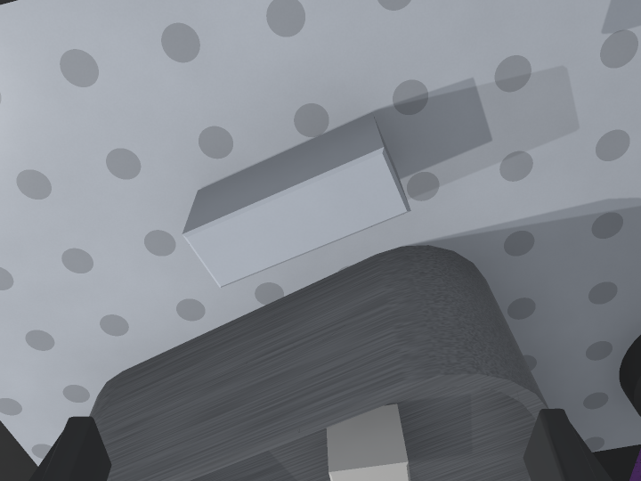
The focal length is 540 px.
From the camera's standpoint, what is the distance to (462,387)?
0.323 metres

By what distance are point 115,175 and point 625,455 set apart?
0.370m

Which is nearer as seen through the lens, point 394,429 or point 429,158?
point 429,158

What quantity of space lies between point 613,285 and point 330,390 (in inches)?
6.81

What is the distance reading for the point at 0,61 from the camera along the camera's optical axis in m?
0.218

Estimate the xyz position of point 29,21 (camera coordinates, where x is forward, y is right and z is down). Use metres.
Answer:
(0.211, -0.113, -0.085)

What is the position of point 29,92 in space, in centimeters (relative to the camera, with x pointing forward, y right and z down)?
(22.5, -12.1, -6.2)

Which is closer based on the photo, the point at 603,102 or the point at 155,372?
the point at 603,102

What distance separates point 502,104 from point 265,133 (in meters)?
0.104

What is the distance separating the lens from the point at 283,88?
0.228m

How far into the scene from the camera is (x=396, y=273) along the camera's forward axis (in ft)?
0.838

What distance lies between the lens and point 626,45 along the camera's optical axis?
22.3cm

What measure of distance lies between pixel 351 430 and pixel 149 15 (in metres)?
0.240

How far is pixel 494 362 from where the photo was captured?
8.14 inches

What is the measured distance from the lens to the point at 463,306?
0.233 m

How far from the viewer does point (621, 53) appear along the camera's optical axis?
8.83 inches
